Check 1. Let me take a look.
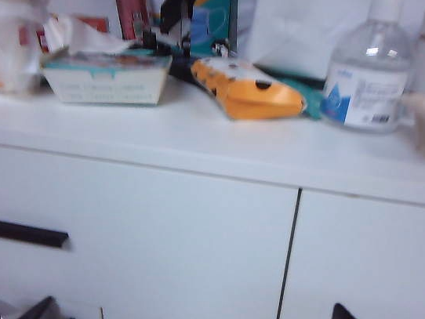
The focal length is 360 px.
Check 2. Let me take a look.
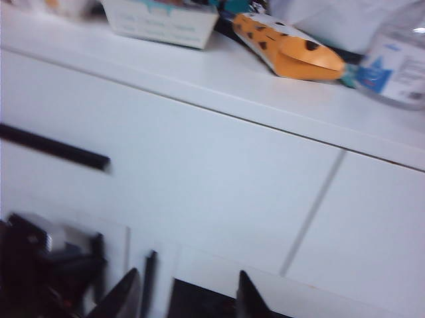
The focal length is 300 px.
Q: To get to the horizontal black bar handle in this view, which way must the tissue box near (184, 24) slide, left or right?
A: Left.
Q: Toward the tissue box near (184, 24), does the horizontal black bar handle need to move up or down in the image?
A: Up.
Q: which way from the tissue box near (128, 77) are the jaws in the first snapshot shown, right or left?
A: Right.
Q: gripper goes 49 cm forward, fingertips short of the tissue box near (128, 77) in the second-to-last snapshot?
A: No.
